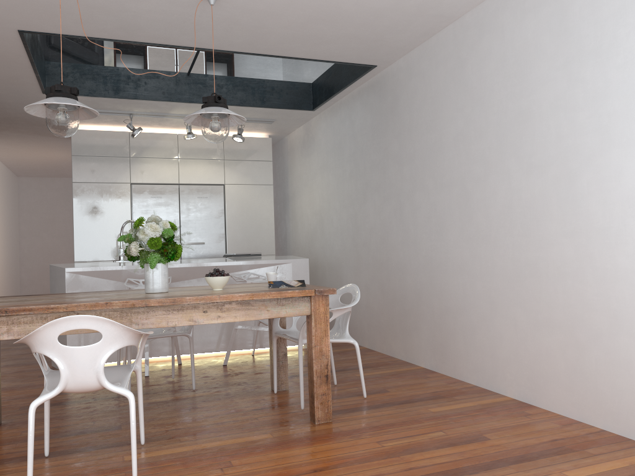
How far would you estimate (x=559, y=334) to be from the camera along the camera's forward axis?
3.00m

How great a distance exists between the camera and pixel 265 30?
12.7 feet

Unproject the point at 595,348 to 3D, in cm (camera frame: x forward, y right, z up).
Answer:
(278, 140, -56)

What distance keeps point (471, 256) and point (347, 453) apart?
1719 mm

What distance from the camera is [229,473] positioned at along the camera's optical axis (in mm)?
2358

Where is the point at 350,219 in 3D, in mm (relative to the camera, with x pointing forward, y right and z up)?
(5549, 329, 191)

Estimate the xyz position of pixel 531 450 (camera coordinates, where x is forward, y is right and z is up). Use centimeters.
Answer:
(250, 97, -97)

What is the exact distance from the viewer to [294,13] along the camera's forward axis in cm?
362

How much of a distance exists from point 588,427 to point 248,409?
1.86 metres

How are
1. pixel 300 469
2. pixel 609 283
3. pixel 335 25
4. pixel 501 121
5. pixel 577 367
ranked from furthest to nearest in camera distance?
pixel 335 25
pixel 501 121
pixel 577 367
pixel 609 283
pixel 300 469

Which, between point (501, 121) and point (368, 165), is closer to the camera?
point (501, 121)

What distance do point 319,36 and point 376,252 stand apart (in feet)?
6.43

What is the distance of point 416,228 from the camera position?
4.36m

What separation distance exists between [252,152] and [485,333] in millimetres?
4349

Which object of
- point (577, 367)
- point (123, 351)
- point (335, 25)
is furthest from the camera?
point (123, 351)

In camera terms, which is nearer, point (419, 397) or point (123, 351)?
point (419, 397)

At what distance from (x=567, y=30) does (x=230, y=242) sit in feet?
15.9

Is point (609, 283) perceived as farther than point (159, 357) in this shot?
No

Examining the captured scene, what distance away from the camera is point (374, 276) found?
507 cm

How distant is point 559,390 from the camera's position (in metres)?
3.01

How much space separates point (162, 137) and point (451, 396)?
4.79 m

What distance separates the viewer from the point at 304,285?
3235mm

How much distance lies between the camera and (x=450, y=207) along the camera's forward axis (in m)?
3.92
